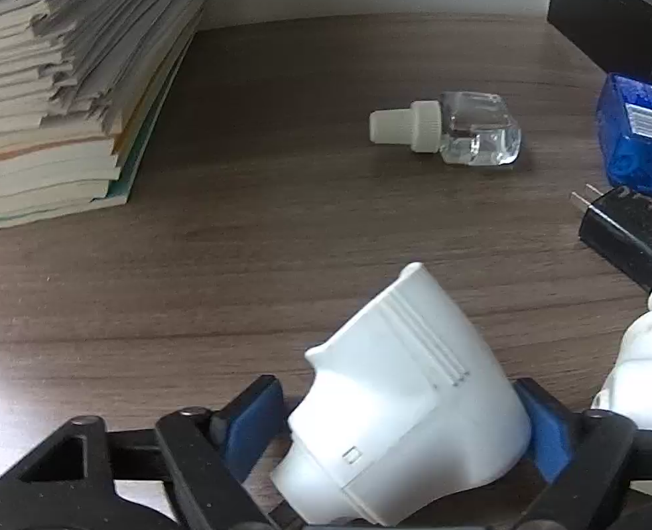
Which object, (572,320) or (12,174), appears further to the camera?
(12,174)

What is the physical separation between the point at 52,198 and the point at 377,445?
230 mm

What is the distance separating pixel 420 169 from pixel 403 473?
177mm

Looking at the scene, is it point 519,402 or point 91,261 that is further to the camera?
point 91,261

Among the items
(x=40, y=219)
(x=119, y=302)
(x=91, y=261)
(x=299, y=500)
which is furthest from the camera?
(x=40, y=219)

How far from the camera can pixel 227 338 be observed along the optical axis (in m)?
0.19

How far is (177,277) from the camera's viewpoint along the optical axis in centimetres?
21.1

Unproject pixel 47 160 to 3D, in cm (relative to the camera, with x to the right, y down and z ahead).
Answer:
(-14.9, -5.5, 22.9)

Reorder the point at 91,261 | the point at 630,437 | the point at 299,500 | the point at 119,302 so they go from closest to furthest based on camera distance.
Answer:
1. the point at 630,437
2. the point at 299,500
3. the point at 119,302
4. the point at 91,261

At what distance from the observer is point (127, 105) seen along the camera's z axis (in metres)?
0.24

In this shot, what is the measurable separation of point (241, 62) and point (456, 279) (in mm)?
273

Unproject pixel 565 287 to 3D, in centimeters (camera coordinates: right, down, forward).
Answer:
(9.8, 0.9, 18.7)

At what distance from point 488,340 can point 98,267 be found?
178 millimetres

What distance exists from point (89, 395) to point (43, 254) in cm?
10.0

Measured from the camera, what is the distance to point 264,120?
29.9 cm

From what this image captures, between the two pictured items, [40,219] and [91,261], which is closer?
[91,261]

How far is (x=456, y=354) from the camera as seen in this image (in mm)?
107

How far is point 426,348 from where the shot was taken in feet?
0.35

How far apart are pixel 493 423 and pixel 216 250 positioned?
15.0cm

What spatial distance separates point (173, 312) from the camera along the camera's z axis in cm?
19.7

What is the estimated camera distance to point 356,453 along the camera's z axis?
0.349 ft

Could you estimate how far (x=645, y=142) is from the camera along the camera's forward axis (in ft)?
0.67

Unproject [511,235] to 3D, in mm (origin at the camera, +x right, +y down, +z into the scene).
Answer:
(83, -13, 210)
